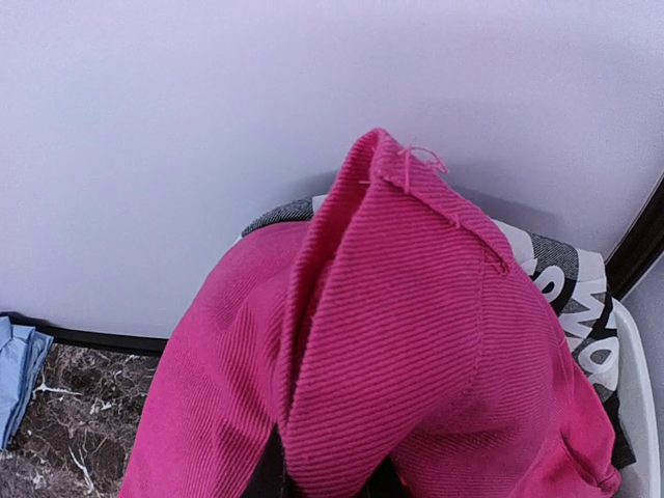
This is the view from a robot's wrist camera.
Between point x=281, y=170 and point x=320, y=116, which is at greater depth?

Point x=281, y=170 is farther.

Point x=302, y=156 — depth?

Maybe 0.223 meters.

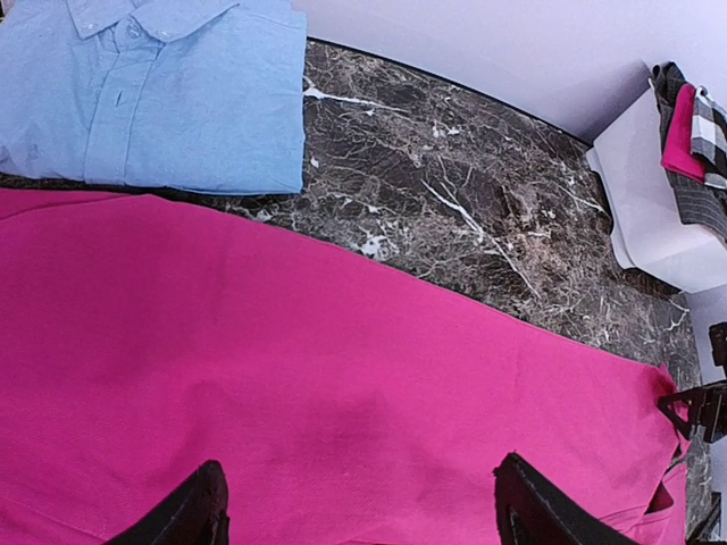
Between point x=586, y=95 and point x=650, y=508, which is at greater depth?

Point x=586, y=95 is farther.

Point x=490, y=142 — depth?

Maybe 0.428 meters.

